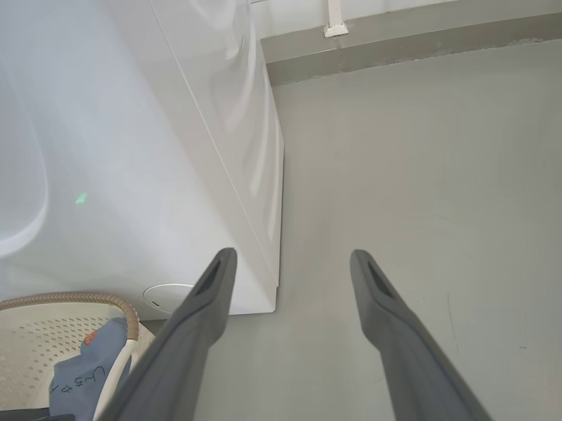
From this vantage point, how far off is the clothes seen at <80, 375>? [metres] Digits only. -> 0.27
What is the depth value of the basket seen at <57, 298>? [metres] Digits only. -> 0.33
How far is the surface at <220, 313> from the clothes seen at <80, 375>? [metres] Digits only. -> 0.29
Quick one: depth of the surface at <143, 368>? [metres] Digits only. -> 0.06
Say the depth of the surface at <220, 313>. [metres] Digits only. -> 0.08
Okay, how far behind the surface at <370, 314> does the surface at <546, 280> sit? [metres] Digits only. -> 0.26
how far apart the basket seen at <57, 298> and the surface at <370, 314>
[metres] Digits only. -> 0.39
